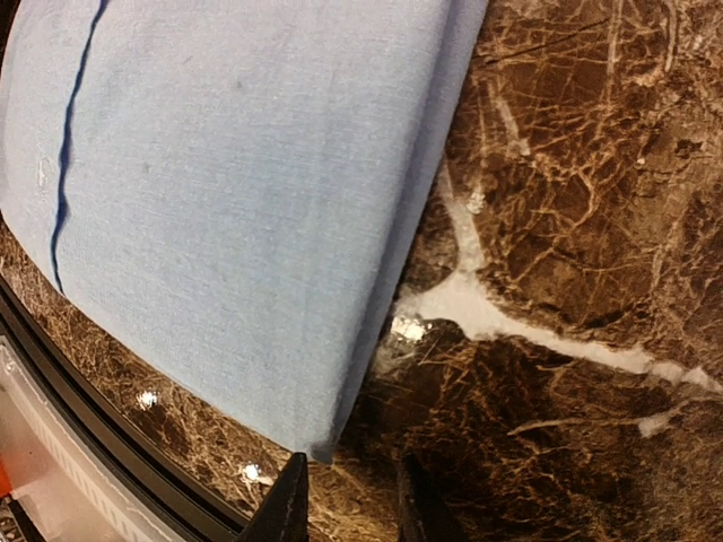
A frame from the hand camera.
Question: How much should the claw move across and up or down to aim at the cloth @ (257,141)?
Answer: left 1.0 inches / up 3.0 inches

Question: How much farther forward along the approach axis is the cloth @ (257,141) than the fingertips?
Answer: 1.4 inches

